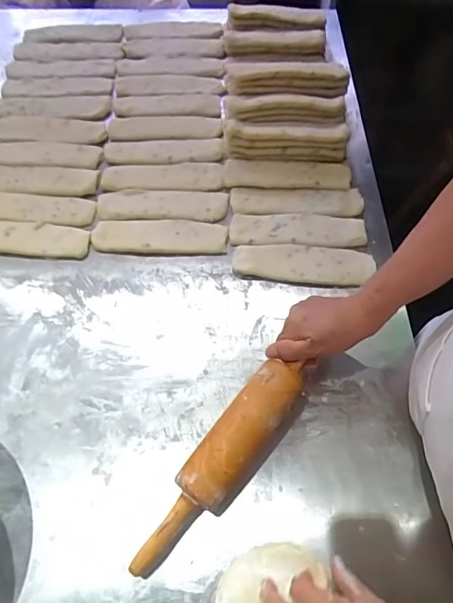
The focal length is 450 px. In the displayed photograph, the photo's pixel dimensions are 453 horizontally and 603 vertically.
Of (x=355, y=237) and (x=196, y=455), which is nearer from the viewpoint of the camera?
(x=196, y=455)

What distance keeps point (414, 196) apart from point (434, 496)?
0.93 metres

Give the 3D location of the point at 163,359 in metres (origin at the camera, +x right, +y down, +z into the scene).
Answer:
(-0.083, 0.076, 0.585)

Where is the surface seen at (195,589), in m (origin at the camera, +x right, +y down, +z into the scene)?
(-0.032, 0.297, 0.448)

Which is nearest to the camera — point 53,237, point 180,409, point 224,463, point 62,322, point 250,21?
point 224,463

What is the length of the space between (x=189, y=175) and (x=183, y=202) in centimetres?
6.3

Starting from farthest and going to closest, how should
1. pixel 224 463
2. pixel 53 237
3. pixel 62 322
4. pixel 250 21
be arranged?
pixel 250 21
pixel 53 237
pixel 62 322
pixel 224 463

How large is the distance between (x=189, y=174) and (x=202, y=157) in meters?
0.04

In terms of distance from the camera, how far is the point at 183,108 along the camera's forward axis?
2.735 ft

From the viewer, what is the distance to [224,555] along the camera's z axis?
46.6cm

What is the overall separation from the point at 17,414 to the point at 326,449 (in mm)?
375

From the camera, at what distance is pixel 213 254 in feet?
2.19

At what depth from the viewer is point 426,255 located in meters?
0.43

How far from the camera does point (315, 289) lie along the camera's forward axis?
636 millimetres

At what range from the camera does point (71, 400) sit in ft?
1.81

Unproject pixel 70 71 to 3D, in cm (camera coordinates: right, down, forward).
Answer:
(-29.7, -43.6, 88.0)

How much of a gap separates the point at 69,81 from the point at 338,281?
633 millimetres

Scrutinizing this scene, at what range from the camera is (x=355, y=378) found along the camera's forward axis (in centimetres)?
56.8

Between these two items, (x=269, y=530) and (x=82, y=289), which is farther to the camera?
(x=82, y=289)

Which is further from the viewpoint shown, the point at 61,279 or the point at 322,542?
the point at 61,279

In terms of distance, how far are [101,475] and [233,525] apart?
160 mm

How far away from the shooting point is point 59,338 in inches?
23.45

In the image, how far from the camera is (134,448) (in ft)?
1.71
